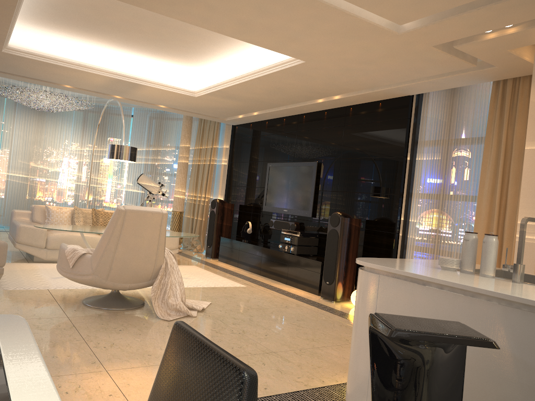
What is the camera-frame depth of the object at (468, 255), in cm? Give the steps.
Edge pixels: (471, 231), (467, 273)
Real size across the line of sight ≈ 21.3 cm
Size in the image = √((471 − 467)² + (273 − 231)²) = 42 px
Focal length ≈ 460 px
Depth = focal length × real size ÷ size in the image = 460 × 21.3 ÷ 42 = 233.3 cm
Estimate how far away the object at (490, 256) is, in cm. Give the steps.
Edge pixels: (491, 234), (487, 277)
Real size across the line of sight ≈ 21.4 cm
Size in the image = √((491 − 487)² + (277 − 234)²) = 43 px
Depth = focal length × real size ÷ size in the image = 460 × 21.4 ÷ 43 = 228.9 cm
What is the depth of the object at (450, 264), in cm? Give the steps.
Edge pixels: (438, 262), (460, 265)
Real size across the line of sight ≈ 11.5 cm
Size in the image = √((460 − 438)² + (265 − 262)²) = 22 px
Depth = focal length × real size ÷ size in the image = 460 × 11.5 ÷ 22 = 240.5 cm
